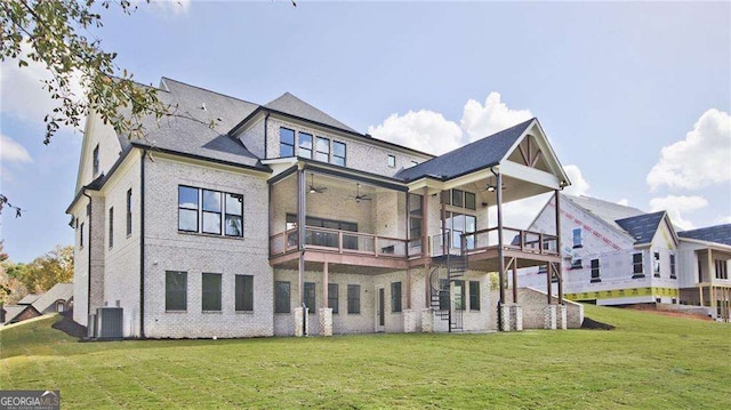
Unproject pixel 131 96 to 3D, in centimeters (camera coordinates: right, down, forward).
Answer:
(-310, -144, 775)

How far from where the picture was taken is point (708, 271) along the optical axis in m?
41.5

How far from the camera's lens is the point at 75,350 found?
15062 mm

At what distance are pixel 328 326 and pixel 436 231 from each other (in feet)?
26.0

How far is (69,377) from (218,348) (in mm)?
4695

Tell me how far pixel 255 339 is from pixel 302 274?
2812 millimetres

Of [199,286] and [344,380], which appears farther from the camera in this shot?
[199,286]

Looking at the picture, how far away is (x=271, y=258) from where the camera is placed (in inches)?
888

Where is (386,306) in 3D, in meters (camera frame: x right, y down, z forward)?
(0.94, 4.50, 25.83)

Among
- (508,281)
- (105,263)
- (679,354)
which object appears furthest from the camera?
(508,281)

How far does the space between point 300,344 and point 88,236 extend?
13.9m

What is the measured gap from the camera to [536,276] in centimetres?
4619

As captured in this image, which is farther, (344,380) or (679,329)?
(679,329)

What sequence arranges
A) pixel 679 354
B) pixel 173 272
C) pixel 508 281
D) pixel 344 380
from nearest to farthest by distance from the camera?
pixel 344 380 < pixel 679 354 < pixel 173 272 < pixel 508 281

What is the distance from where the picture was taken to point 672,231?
41156mm

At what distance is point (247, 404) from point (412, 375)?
3.88m

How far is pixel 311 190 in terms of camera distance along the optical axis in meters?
23.4

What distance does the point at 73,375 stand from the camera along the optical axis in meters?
10.7

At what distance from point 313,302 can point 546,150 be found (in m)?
12.1

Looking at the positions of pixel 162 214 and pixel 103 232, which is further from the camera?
pixel 103 232

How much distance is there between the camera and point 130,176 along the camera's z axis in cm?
2130

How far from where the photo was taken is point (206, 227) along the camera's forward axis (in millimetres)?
21281

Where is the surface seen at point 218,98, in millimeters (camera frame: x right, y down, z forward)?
(-7073, -5119, 28125)
